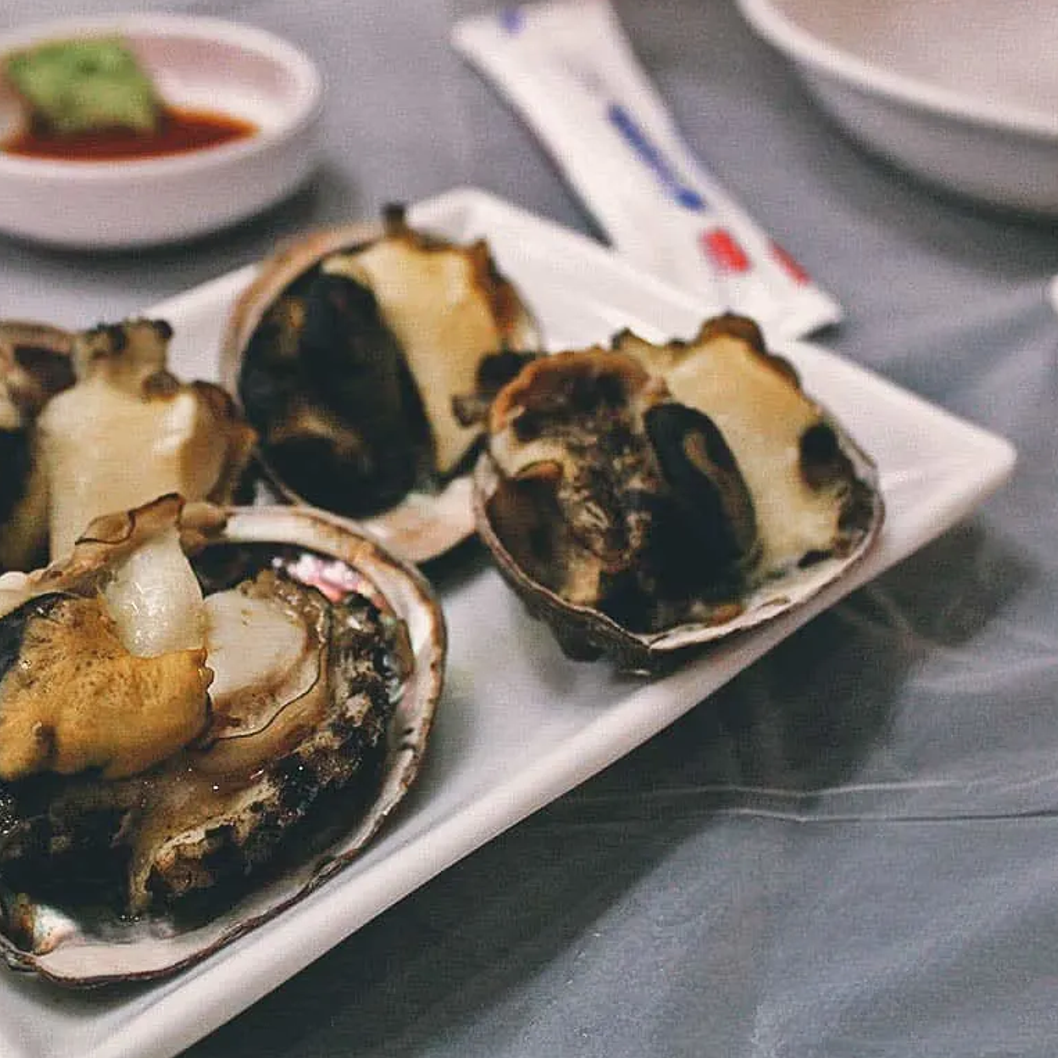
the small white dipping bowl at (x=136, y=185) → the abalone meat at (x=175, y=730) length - 16.0 cm
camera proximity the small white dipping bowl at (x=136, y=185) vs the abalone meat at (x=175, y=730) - the abalone meat
